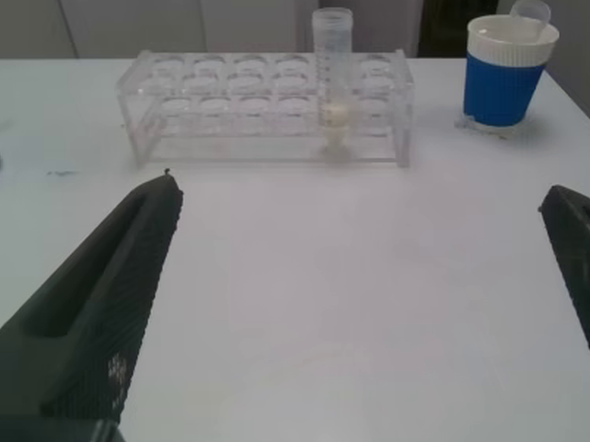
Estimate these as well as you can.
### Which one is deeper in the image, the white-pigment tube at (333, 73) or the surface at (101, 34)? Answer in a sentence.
Checking the surface at (101, 34) against the white-pigment tube at (333, 73), the farther from the camera turns out to be the surface at (101, 34).

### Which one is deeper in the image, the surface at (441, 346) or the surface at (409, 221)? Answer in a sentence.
Checking the surface at (409, 221) against the surface at (441, 346), the farther from the camera turns out to be the surface at (409, 221).

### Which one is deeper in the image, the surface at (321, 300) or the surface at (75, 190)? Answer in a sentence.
Checking the surface at (75, 190) against the surface at (321, 300), the farther from the camera turns out to be the surface at (75, 190).

